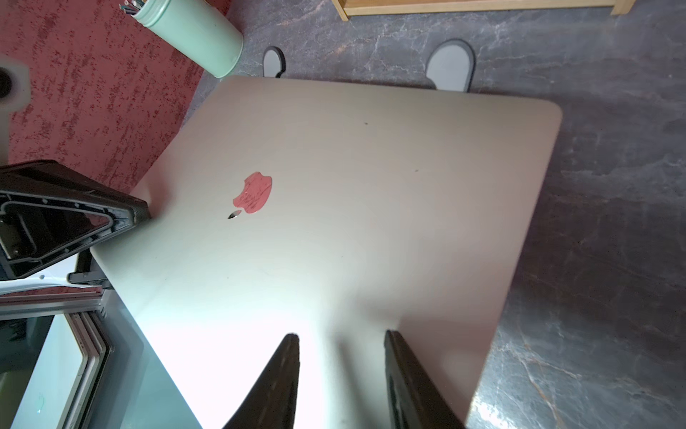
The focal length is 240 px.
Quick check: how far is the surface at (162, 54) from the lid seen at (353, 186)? 68.5 centimeters.
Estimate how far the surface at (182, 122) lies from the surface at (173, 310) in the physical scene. 64.8 centimeters.
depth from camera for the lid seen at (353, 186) 14.2 centimeters.
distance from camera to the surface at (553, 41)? 23.8 centimeters.
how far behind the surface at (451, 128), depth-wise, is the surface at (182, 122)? 50.8 centimeters.
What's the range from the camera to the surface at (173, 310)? 15.2 centimeters.
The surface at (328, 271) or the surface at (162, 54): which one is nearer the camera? The surface at (328, 271).
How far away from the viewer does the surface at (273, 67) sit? 24.6 centimeters.
